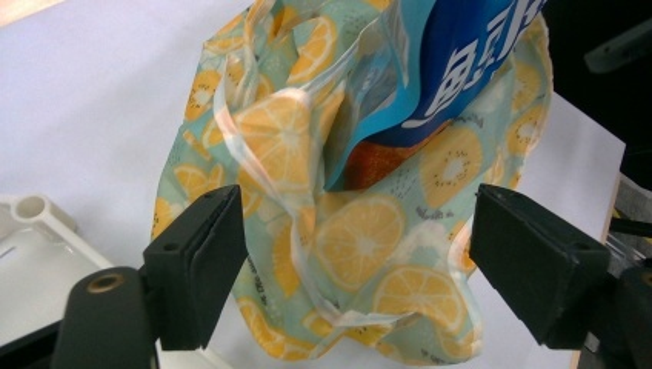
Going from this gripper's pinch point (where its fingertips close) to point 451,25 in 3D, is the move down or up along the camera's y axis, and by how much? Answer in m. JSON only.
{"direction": "up", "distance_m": 0.060}

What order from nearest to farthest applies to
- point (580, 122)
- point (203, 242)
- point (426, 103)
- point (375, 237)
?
point (203, 242), point (426, 103), point (375, 237), point (580, 122)

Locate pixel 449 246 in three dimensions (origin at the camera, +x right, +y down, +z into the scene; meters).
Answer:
(0.067, 0.034, 0.181)

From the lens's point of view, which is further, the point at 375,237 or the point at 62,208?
the point at 62,208

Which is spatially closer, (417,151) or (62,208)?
(417,151)

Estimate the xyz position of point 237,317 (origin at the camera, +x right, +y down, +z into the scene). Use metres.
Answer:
(-0.057, 0.085, 0.212)

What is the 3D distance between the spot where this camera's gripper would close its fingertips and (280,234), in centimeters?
5.2

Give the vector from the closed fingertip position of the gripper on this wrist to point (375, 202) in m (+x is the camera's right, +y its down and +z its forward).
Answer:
(0.016, 0.002, 0.058)

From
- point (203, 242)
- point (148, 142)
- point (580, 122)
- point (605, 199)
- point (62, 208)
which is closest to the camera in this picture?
point (203, 242)

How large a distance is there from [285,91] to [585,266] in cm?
12.6

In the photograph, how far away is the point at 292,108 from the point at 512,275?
10.7 cm

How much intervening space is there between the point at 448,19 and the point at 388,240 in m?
0.11

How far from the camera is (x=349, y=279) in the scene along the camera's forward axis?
17.0 centimetres

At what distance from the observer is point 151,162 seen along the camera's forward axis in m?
0.24

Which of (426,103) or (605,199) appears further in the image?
(605,199)

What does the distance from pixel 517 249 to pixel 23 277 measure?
249mm

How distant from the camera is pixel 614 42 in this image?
0.719 ft

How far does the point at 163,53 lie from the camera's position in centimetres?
28.2

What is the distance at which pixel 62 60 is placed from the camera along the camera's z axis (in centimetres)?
25.5

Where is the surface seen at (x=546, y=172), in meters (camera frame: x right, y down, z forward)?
(0.225, -0.012, 0.338)

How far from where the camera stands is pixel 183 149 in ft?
0.69

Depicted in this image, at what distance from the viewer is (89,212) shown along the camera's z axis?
216mm

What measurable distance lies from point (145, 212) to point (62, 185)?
0.06 meters

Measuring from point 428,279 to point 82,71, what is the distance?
0.29 meters

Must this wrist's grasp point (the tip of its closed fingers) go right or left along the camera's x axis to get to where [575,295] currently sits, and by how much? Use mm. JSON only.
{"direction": "right", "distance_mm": 40}

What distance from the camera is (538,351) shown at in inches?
10.16

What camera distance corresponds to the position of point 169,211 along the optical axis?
0.20 m
